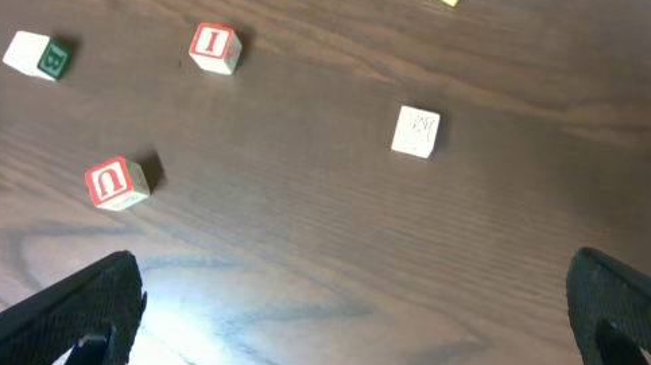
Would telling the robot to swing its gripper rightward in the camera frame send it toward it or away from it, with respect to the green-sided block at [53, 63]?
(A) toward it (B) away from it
B

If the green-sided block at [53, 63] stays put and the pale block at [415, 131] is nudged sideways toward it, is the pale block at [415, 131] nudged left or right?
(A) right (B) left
B

